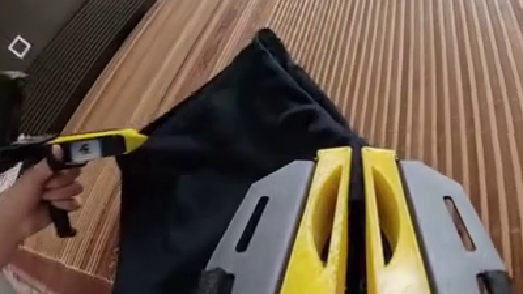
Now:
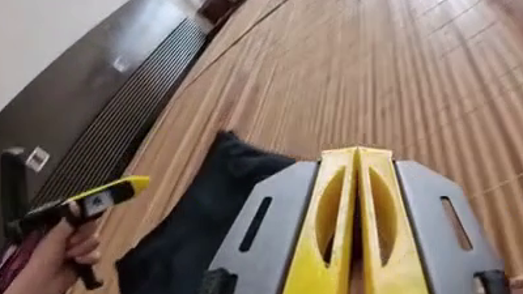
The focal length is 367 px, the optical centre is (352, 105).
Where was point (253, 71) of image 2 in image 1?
out of view
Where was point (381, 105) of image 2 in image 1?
[415, 72]
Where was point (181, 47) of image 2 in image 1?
out of view
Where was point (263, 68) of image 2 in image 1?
out of view
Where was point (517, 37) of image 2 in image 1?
out of view
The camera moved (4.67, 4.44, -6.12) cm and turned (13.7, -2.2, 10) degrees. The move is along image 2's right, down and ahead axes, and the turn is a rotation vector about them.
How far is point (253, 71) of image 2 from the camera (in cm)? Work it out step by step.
Match in image 1: out of view, so can't triangulate
Estimated depth ≈ 97.4 cm
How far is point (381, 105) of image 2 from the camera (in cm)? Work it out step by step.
Match in image 1: (415, 72)
Lens distortion: small
Without the rotation = (415, 72) rotated by (-13.7, 2.2, -10) degrees = (431, 148)
Shift in x = 431 − 381 = 50 px
Pixels from centre = 431 − 352 = 79 px
Depth = (focal length × move right − pixels from centre × move ahead) / shift = (367 × 4.67 − 79 × (-6.12)) / 50 = (1713.89 − (-483.48)) / 50 = 2197.37 / 50 = 43.9 cm
